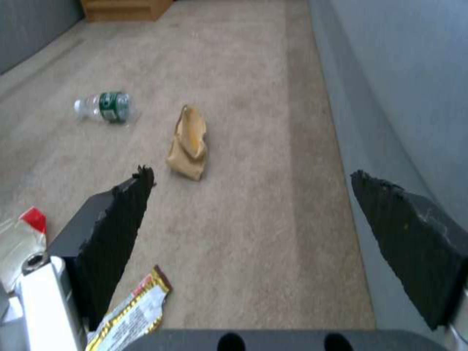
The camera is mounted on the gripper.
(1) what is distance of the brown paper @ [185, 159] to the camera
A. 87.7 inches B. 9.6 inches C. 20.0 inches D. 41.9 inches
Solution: C
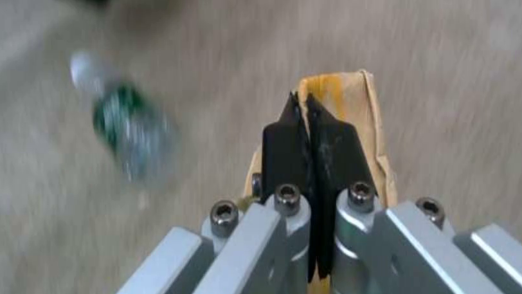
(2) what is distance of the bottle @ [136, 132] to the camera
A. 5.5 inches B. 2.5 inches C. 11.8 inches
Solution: C
